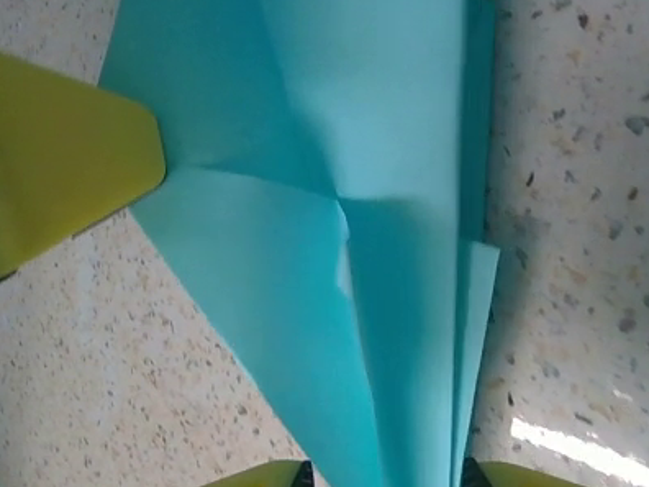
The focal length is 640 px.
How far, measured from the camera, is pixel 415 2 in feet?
0.397

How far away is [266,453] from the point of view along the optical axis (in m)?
0.191

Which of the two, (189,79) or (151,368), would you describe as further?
(151,368)

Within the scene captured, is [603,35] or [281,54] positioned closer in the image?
[603,35]

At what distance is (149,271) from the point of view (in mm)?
231

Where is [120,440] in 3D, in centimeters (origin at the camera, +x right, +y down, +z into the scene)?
(-8.1, 7.9, 26.2)

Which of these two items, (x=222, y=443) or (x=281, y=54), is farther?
(x=222, y=443)

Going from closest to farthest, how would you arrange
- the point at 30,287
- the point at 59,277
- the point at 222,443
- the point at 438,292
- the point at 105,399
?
the point at 438,292 < the point at 222,443 < the point at 105,399 < the point at 59,277 < the point at 30,287

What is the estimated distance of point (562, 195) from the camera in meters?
0.116

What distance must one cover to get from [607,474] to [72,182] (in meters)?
0.107

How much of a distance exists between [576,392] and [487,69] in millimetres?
64

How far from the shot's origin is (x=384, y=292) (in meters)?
0.132

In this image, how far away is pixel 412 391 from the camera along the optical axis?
131 millimetres

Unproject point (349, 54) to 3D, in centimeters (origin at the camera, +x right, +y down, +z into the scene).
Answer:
(0.5, -3.8, 13.0)

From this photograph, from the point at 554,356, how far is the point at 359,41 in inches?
2.86

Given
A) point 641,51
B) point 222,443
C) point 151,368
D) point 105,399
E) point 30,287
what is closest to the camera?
point 641,51

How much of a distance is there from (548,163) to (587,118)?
1.1 cm

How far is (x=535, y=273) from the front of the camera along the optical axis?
0.399ft

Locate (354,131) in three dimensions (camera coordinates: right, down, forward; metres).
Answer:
(0.006, -0.023, 0.131)

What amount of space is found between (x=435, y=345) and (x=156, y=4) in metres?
0.088

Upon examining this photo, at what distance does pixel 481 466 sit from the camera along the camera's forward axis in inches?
3.28

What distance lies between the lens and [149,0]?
0.131m

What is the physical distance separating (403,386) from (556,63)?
7.0cm
